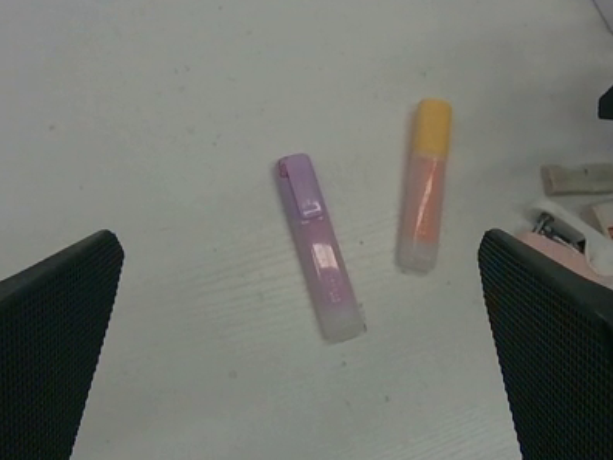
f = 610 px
(1) The orange highlighter at (434, 115) is fixed in place; which horizontal direction should the lilac highlighter at (338, 312) be shifted to reach it?
Solution: Right.
(2) In the wrist camera image, which vertical direction is the lilac highlighter at (338, 312) from the orange highlighter at (434, 115)? Reply with down or up.
Solution: Down.
(3) From what you can see, is the lilac highlighter at (338, 312) too wide to fit between fingers opened to 2 inches? Return a boolean.
Solution: False
